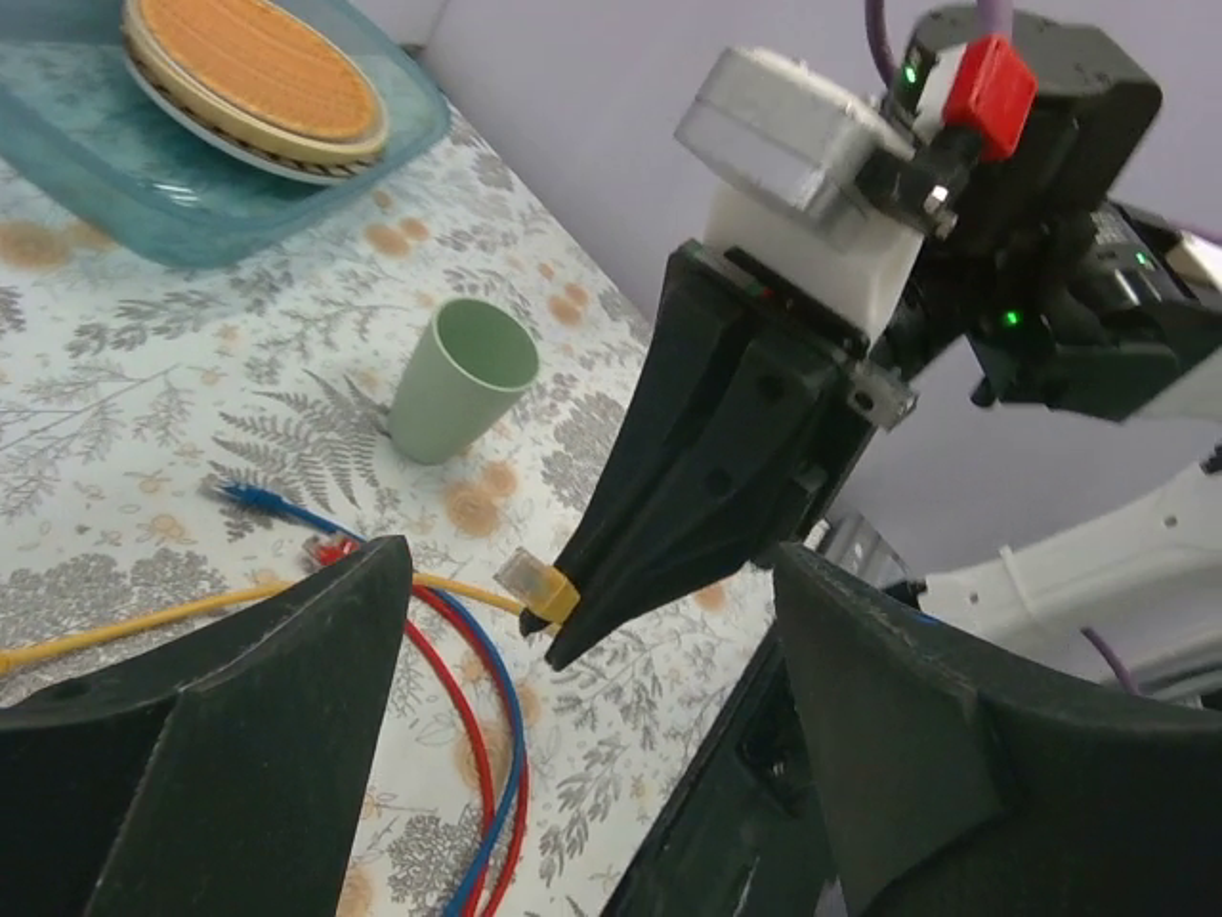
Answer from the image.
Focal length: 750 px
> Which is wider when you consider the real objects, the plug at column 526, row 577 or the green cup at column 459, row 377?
green cup
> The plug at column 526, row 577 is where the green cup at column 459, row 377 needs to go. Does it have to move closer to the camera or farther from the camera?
closer
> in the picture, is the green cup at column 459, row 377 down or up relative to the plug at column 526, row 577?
up
